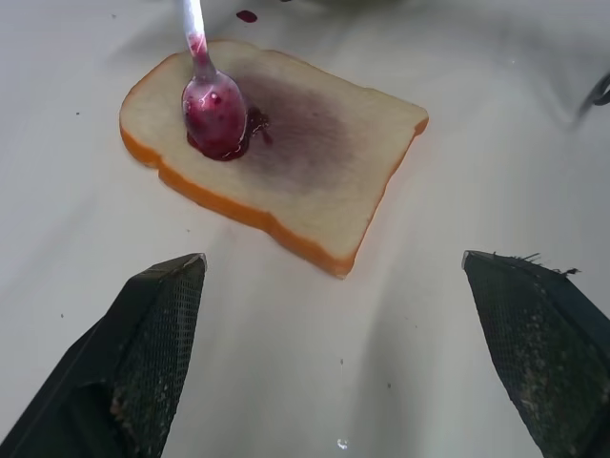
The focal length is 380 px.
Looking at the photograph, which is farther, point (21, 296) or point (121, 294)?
point (21, 296)

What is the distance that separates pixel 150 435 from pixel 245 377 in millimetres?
66

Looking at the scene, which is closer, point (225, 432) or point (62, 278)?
point (225, 432)

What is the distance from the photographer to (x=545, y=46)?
258mm

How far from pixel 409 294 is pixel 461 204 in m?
0.057

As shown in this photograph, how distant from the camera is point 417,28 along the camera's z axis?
0.256 meters

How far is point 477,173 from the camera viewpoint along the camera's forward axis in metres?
0.190

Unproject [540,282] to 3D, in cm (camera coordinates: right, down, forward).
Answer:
(4.7, 1.0, 7.4)

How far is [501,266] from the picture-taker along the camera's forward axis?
8.6cm

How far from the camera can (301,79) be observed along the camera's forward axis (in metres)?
0.200

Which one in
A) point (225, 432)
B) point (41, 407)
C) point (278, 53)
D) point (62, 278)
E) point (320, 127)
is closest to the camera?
point (41, 407)

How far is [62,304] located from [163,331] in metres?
0.089

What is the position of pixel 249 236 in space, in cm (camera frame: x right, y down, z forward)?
(-2.4, 0.2, 16.0)

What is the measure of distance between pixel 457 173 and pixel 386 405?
0.387 ft

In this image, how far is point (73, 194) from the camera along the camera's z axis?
6.42 inches

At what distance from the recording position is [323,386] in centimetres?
13.2

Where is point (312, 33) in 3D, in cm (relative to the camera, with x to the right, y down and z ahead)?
(0.5, -12.7, 24.1)

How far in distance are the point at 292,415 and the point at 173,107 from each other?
14.6 centimetres

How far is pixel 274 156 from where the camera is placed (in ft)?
0.561

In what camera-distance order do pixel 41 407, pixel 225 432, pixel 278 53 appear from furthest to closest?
pixel 278 53, pixel 225 432, pixel 41 407

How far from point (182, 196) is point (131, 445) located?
0.395 ft

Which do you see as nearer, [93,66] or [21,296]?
[21,296]

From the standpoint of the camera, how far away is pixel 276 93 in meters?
0.192
